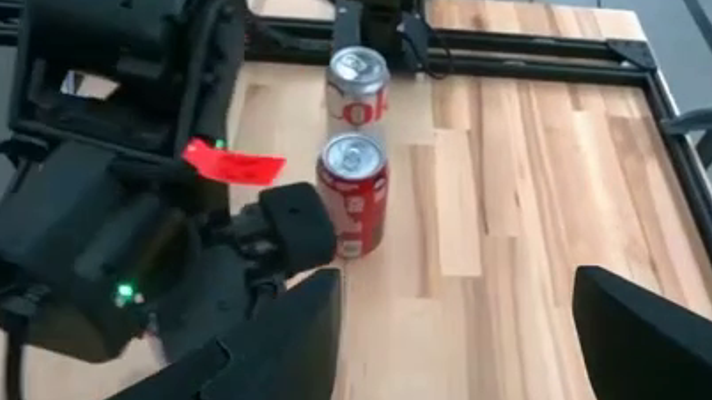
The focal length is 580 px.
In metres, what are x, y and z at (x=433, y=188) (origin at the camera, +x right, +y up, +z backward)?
(0.087, 0.013, -0.635)

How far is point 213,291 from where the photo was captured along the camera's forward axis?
0.30 metres

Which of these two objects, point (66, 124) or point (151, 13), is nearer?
point (151, 13)

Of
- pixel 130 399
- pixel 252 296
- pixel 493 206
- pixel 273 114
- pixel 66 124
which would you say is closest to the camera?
pixel 130 399

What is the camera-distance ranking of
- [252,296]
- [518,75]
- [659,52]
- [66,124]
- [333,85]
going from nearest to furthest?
[66,124] < [252,296] < [333,85] < [518,75] < [659,52]

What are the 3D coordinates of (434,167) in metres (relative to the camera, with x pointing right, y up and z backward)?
(0.092, 0.038, -0.655)

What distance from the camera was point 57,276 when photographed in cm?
21.0

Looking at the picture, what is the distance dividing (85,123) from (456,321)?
15.28 inches

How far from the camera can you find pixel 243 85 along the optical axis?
28.70 inches

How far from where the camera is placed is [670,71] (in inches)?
83.11

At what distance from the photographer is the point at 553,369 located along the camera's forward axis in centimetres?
51.0

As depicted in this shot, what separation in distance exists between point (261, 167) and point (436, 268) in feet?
1.19

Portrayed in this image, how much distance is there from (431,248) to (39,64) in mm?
414

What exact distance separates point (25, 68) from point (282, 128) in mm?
450

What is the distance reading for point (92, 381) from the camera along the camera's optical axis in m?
0.50

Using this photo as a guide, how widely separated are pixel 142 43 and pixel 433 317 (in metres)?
0.39

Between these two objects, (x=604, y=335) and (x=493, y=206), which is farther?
(x=493, y=206)

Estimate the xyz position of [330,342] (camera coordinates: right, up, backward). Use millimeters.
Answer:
(-4, -23, -95)

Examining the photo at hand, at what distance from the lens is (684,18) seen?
233.8cm

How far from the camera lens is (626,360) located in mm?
82

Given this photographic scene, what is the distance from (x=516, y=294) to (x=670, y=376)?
1.654ft

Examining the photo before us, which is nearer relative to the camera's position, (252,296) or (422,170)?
(252,296)

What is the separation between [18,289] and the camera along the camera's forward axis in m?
0.22
